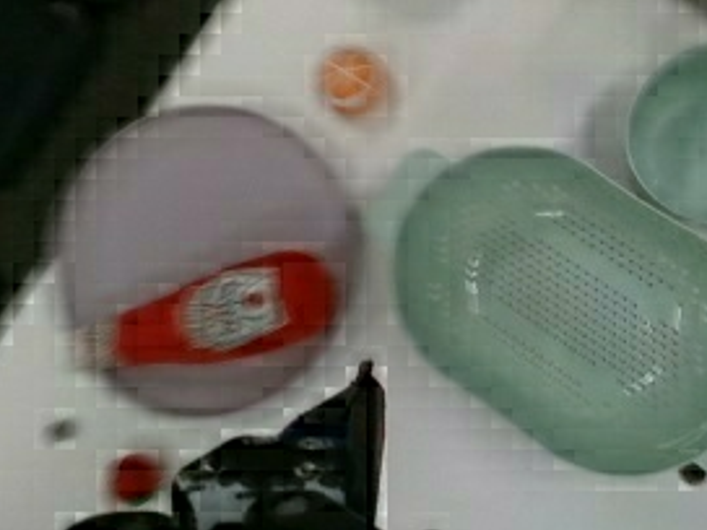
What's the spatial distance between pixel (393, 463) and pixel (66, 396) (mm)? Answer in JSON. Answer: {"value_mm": 246}
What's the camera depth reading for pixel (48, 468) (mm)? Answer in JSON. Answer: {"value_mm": 612}
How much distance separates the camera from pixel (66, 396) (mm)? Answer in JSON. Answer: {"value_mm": 610}
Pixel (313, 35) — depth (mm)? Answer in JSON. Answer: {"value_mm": 609}
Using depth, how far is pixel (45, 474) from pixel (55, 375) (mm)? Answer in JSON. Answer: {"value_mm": 73}
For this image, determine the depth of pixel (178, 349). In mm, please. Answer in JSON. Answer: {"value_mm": 577}
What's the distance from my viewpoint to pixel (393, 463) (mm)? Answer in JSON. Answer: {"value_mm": 593}
